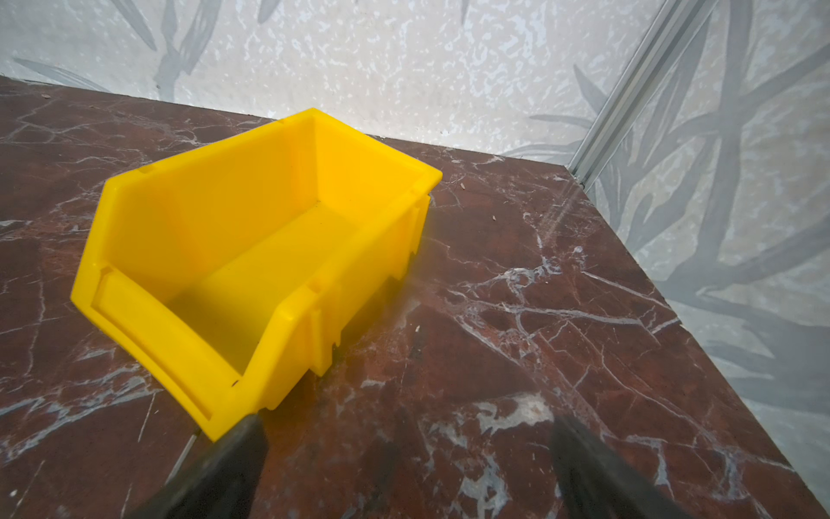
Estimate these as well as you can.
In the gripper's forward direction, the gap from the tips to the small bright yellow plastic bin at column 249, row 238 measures 144 millimetres.
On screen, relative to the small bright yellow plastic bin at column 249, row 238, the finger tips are lower.
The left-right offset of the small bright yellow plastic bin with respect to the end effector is 124 millimetres to the left.
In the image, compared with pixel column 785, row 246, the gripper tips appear lower.
